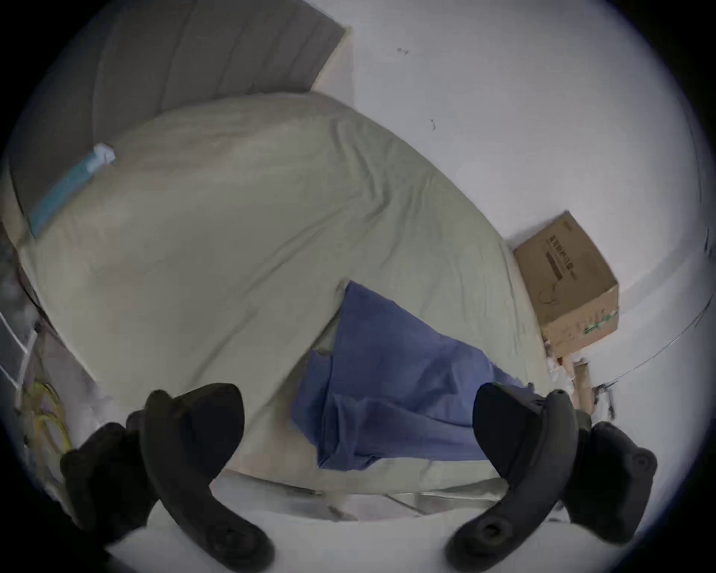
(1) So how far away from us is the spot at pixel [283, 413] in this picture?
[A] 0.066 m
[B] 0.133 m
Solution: [B]
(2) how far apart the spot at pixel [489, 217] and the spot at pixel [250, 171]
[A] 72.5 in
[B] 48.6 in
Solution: [B]
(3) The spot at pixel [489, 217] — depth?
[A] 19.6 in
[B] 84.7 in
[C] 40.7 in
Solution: [C]
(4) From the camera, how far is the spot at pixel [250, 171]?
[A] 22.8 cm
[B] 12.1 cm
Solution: [A]
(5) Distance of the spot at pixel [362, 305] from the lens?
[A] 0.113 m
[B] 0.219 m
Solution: [B]
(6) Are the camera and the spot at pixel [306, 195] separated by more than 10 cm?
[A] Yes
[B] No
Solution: [A]
